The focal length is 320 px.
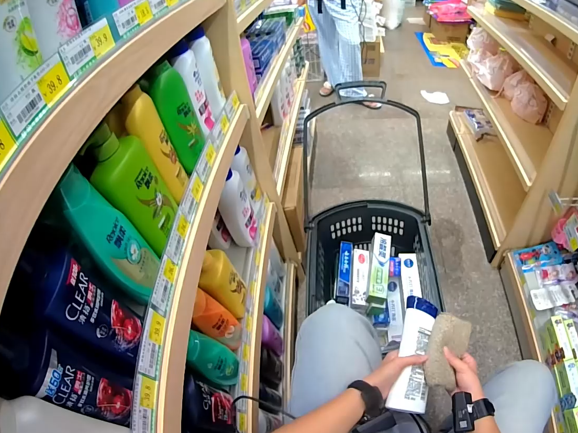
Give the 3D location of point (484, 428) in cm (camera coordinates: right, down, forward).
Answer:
(28.5, 35.5, 36.4)

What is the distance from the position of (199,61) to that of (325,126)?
58.29 inches

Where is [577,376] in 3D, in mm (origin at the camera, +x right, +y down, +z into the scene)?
(804, 506, 571)

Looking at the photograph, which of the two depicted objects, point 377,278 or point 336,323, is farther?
point 377,278

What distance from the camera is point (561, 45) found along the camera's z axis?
29.71 inches

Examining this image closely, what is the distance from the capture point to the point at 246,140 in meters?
0.775

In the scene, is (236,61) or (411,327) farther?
(236,61)

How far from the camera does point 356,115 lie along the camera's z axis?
1.980 meters

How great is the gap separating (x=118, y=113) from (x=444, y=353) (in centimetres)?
63.8

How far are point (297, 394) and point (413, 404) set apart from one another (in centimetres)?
19.6

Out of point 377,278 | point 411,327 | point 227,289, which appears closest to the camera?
point 411,327

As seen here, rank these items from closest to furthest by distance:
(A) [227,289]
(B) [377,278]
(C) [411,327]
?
(C) [411,327] < (A) [227,289] < (B) [377,278]

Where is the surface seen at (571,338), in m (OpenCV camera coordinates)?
(0.857, 0.416, 0.667)

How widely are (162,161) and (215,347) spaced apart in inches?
12.90

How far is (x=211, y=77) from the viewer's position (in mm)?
570

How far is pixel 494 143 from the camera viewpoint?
1437 mm

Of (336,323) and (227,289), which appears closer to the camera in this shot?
(336,323)

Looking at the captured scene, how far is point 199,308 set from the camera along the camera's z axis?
0.526 meters

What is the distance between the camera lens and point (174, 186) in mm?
474

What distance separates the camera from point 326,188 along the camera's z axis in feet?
5.232

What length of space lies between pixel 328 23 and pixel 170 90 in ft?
5.960

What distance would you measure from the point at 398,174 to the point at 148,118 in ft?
4.674

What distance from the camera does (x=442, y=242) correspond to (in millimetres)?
1261
